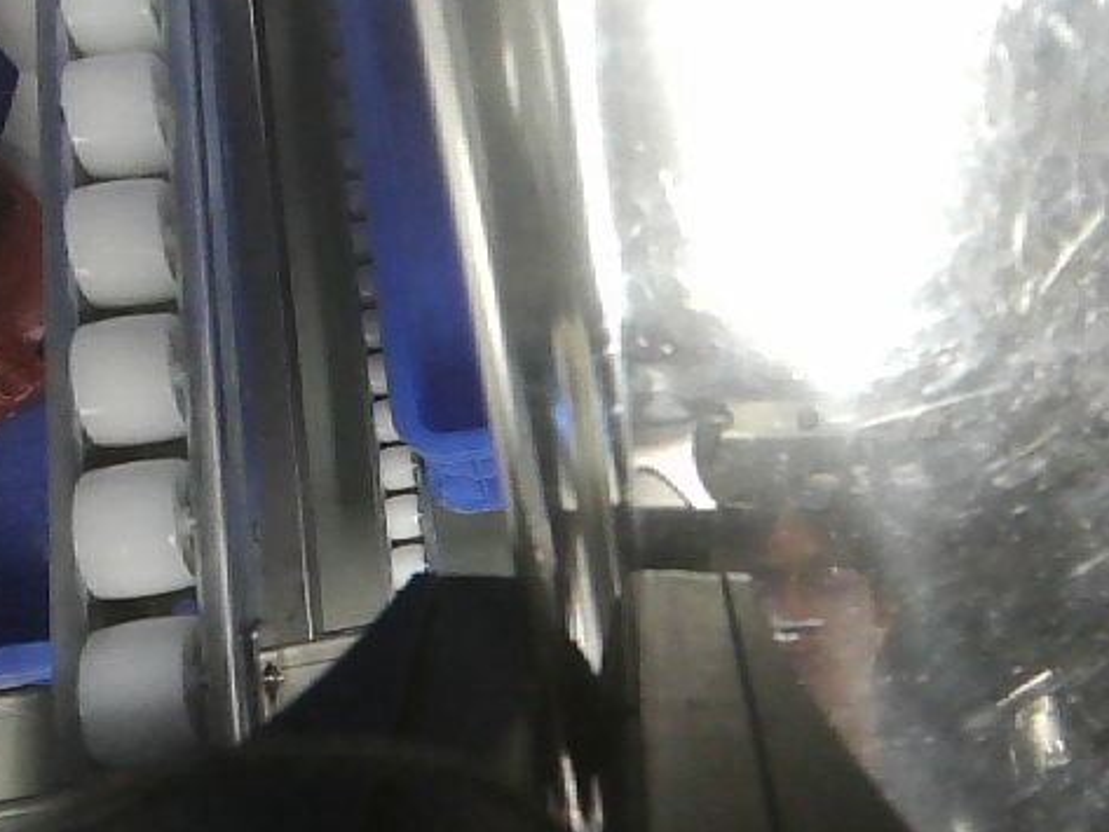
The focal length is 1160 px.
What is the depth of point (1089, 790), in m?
0.149
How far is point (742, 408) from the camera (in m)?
0.118
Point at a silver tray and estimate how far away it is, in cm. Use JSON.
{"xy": [1103, 366], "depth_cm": 13.3}
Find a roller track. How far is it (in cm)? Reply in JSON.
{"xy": [125, 366], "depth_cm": 25.5}
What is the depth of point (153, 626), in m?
0.243
